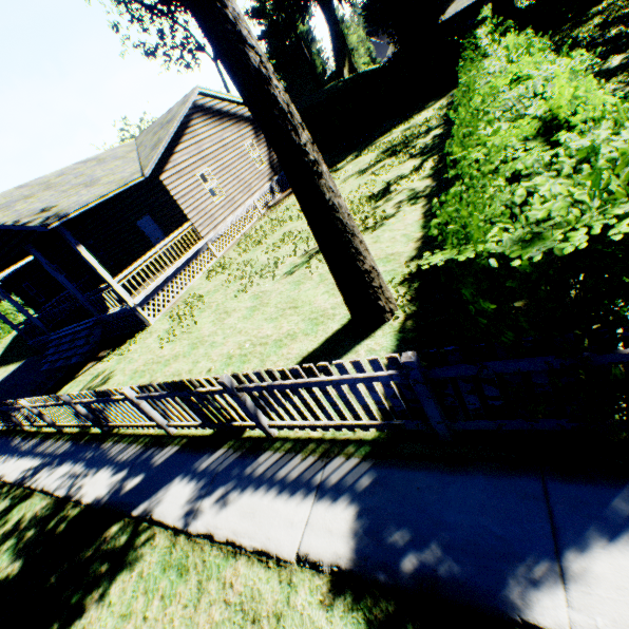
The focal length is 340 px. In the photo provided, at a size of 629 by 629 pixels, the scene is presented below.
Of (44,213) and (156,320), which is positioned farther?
(156,320)

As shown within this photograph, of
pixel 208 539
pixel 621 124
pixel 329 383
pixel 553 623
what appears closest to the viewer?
pixel 553 623

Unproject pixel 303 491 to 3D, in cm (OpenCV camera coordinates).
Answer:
(-13, 208, 393)

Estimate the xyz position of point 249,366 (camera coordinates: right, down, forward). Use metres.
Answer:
(-1.35, 1.08, 6.94)

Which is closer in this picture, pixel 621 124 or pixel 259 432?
pixel 621 124

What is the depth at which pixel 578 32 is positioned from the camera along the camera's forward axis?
1656 cm

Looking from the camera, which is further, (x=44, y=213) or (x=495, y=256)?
(x=44, y=213)

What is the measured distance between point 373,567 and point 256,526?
1.49m

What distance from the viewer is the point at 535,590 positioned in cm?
240

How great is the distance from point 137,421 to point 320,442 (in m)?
4.36

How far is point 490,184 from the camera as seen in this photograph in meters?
3.10

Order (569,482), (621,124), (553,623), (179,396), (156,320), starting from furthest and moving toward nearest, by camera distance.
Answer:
(156,320) → (179,396) → (569,482) → (621,124) → (553,623)

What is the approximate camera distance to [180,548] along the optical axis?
4.10m

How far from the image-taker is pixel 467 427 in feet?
11.4

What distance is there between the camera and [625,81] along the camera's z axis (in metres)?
9.14

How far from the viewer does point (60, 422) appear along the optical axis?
867 cm

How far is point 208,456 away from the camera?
521 centimetres

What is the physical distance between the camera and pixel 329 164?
2218cm

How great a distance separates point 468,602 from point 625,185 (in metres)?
3.04

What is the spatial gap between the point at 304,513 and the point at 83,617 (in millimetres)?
3059

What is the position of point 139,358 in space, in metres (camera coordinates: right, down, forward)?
(-5.55, 1.40, 10.60)

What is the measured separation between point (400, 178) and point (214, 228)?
912 cm

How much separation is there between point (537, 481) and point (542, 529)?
1.26ft
